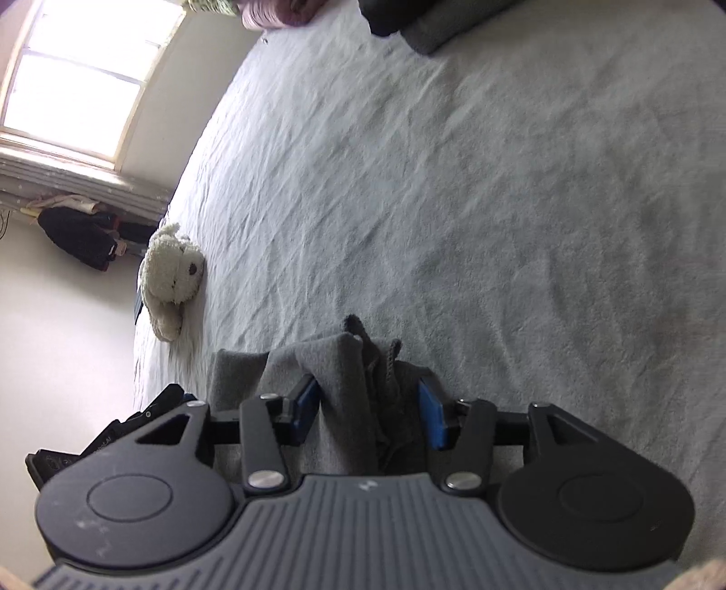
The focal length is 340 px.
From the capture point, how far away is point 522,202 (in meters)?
0.16

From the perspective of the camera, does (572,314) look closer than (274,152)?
Yes

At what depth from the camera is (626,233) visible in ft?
0.38

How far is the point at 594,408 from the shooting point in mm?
112

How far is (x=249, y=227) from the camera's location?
435 millimetres

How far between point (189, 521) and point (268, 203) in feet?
1.34

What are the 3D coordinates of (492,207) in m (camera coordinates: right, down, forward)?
(0.070, -0.052, 0.172)

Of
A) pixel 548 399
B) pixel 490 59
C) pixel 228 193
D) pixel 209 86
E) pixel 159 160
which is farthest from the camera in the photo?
pixel 159 160

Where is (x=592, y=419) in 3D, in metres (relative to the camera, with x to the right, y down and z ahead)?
(0.095, 0.049, 0.112)

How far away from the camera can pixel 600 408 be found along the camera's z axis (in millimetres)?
110

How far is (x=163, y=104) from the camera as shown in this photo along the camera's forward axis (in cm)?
173.6

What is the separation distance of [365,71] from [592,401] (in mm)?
368

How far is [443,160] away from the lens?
20.8 cm

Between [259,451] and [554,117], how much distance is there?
207 millimetres

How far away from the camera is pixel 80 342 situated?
1.59 m

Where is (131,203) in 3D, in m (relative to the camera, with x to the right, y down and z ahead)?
(-1.758, -0.739, 2.017)

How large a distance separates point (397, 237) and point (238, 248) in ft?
0.99

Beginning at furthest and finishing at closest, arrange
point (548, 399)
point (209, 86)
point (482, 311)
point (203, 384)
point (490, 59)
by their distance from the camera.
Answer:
point (209, 86) > point (203, 384) > point (490, 59) > point (482, 311) > point (548, 399)

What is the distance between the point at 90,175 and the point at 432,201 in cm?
264.9

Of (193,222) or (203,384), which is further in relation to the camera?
(193,222)

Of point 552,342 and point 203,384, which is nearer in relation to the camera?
point 552,342

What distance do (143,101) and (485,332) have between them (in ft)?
8.53

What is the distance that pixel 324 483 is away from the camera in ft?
0.18
